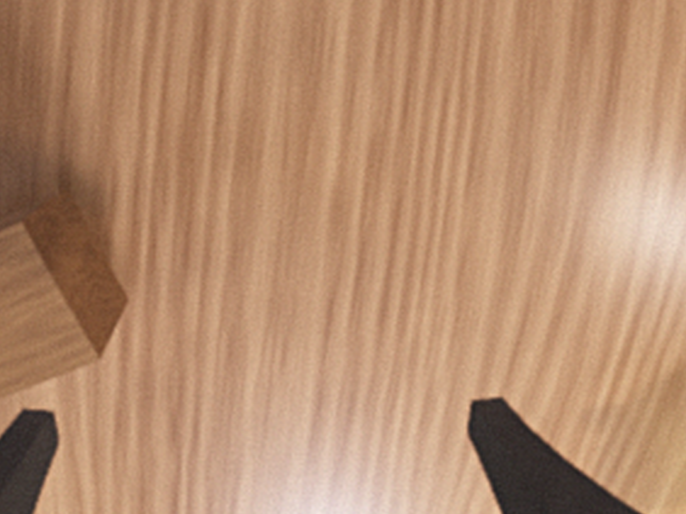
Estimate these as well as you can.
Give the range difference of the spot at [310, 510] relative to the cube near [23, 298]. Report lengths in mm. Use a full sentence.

The difference in camera distance, the spot at [310, 510] minus the cube near [23, 298], is 86 mm.

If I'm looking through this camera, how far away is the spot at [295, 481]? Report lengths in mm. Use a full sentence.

The spot at [295, 481] sits 231 mm from the camera.

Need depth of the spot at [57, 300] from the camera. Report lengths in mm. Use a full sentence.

Looking through the camera, the spot at [57, 300] is about 152 mm away.

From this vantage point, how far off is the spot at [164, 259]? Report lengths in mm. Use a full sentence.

The spot at [164, 259] sits 196 mm from the camera.

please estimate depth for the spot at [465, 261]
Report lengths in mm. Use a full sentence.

The spot at [465, 261] has a depth from the camera of 210 mm.

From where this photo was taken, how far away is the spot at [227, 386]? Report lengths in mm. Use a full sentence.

The range from the camera to the spot at [227, 386] is 213 mm.

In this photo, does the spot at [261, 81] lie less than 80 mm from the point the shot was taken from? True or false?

False.

